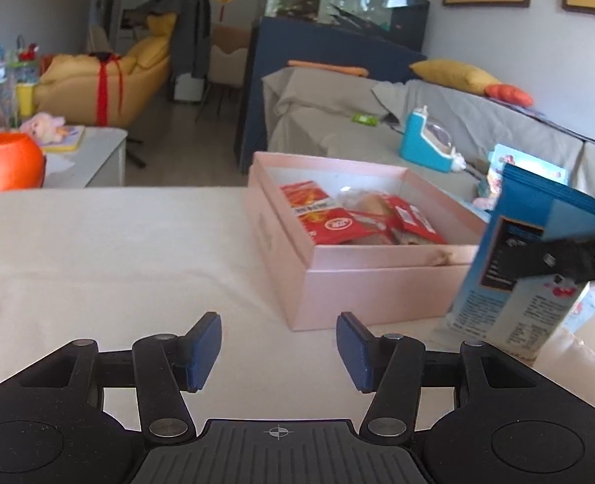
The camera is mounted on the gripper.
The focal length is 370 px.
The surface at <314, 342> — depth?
Approx. 24 centimetres

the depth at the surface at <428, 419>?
Approx. 19 centimetres

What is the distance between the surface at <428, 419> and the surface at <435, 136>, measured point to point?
Approx. 100 centimetres

